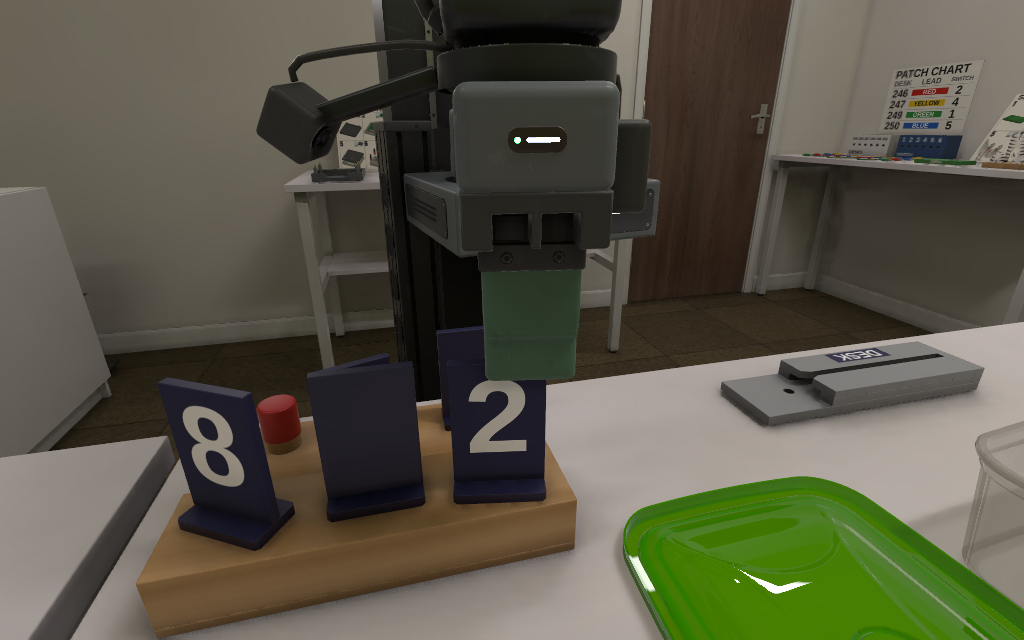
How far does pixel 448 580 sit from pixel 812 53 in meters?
3.29

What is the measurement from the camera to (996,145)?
78.48 inches

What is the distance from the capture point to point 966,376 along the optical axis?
0.43 meters

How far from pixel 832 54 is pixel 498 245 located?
334.5 centimetres

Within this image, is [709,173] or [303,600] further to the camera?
[709,173]

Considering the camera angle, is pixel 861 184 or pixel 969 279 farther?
pixel 861 184

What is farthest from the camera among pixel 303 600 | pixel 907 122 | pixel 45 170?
pixel 907 122

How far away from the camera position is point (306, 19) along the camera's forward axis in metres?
2.03

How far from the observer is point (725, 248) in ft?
9.63

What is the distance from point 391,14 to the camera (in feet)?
2.43

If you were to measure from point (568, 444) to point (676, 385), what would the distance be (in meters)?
0.14

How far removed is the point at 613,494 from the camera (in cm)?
32.0

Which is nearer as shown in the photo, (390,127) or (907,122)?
(390,127)

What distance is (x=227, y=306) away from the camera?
2.36 metres

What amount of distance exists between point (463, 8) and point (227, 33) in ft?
7.87

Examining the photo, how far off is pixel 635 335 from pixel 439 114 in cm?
184.3

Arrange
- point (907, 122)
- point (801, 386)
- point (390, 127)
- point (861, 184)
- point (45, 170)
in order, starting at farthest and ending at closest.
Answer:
1. point (861, 184)
2. point (907, 122)
3. point (45, 170)
4. point (390, 127)
5. point (801, 386)

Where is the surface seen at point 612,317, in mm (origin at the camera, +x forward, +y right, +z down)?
(2197, 450, -11)

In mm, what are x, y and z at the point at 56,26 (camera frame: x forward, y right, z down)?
(1852, -1721, -1109)

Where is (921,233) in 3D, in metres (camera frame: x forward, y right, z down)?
(2.478, 2.070, -0.437)

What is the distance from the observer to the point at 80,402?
5.633 ft

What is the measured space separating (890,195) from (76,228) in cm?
392.2

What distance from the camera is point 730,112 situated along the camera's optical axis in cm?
263.9
